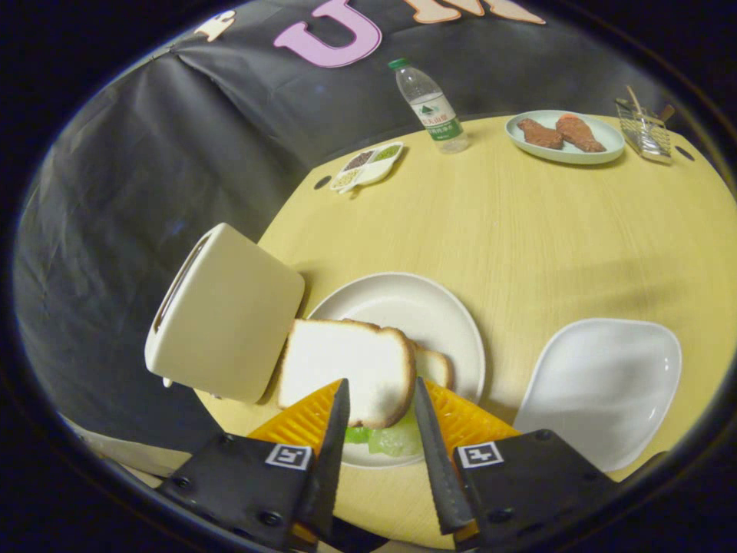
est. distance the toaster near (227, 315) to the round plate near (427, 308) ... 22.2 cm.
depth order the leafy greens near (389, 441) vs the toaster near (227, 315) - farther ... The toaster.
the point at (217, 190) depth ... 73.5 cm.
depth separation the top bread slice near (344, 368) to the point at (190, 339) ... 2.9 cm.
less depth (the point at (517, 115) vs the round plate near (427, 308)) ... The round plate near (427, 308).
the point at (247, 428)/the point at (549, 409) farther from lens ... The point at (247, 428).
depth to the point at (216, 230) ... 25.2 cm.
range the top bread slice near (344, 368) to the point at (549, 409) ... 16.9 cm.
